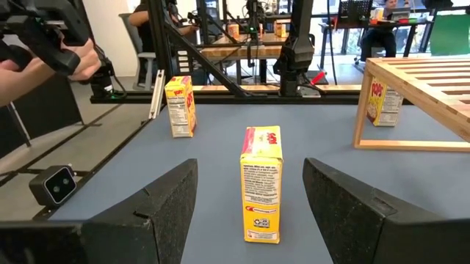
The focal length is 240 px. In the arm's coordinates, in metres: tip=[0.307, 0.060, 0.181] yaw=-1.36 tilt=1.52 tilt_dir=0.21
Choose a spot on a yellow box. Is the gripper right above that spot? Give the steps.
Yellow box: pixel (261, 151)
Going straight down, the gripper lands: below the image
Offset right in the image ~ 0.015 m
Offset up in the image ~ 0.122 m
Image right, in the arm's axes = (cos(yaw), sin(yaw)) = (cos(-1.36), sin(-1.36)) = (0.209, -0.978)
Image up, in the arm's axes = (-sin(yaw), cos(yaw)) = (0.978, 0.209)
Move = offset right * image right + offset up * image up = 0.015 * (0.209, -0.978) + 0.122 * (0.978, 0.209) = (0.122, 0.011) m
Goal = tip + move = (0.307, 0.060) + (0.122, 0.011) = (0.429, 0.071) m
Length of the move = sqrt(0.122**2 + 0.011**2) = 0.122 m
Lined up (within 0.02 m)? 0.122 >= 0.02, so no
